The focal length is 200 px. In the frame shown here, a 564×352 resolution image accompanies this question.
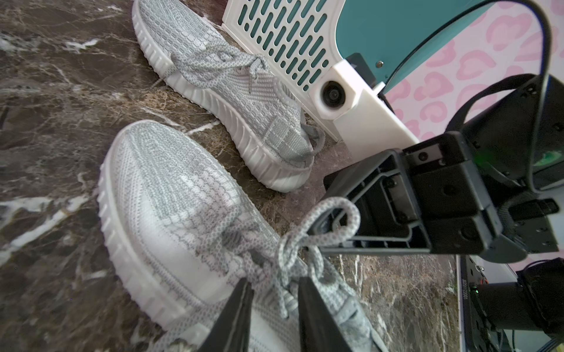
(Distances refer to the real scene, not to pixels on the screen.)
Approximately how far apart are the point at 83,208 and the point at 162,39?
0.152 metres

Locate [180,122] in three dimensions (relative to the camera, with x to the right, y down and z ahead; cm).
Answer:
(-9.4, -4.9, 19.4)

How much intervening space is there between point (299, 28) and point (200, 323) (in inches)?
12.26

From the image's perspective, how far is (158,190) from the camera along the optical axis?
0.128 m

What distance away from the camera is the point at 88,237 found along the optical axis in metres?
0.124

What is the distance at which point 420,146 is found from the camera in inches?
5.02

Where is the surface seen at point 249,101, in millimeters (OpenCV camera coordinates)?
(-23, -62, 177)

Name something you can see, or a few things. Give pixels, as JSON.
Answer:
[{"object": "knot", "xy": [288, 250]}]

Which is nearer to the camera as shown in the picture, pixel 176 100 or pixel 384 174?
pixel 384 174

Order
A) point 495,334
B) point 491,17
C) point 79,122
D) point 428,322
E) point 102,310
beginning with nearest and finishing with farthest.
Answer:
point 102,310
point 79,122
point 428,322
point 495,334
point 491,17

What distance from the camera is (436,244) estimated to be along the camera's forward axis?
0.388 ft

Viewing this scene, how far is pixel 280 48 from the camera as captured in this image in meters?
0.289

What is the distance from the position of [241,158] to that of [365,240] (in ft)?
0.478

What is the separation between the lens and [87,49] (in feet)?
0.577

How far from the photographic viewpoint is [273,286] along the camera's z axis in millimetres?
109

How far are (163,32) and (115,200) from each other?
0.155 meters

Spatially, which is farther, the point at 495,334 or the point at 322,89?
the point at 495,334

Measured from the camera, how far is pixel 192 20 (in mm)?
213
